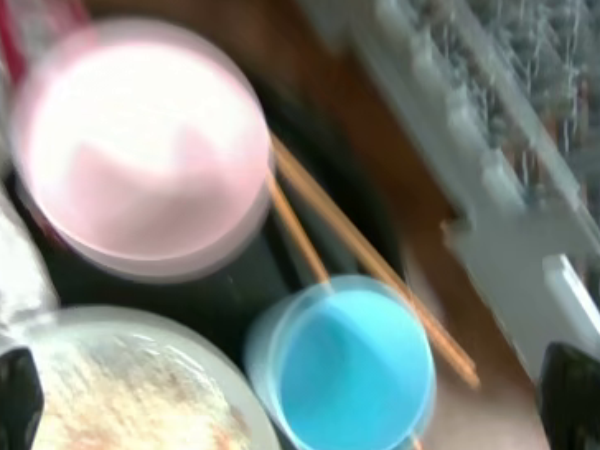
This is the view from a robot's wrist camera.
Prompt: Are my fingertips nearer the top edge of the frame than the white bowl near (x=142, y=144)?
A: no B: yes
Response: A

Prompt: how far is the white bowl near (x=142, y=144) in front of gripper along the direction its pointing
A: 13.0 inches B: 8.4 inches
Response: B

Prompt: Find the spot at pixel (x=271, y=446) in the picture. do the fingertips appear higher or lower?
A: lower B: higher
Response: B

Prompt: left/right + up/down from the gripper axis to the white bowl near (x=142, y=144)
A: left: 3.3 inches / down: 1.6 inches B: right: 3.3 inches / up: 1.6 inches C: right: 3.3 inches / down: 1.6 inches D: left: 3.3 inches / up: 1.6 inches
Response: A

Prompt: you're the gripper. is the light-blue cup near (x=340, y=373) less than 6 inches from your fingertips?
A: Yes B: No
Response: B

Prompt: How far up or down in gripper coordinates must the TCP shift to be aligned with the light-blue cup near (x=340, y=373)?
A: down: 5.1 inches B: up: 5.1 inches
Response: A

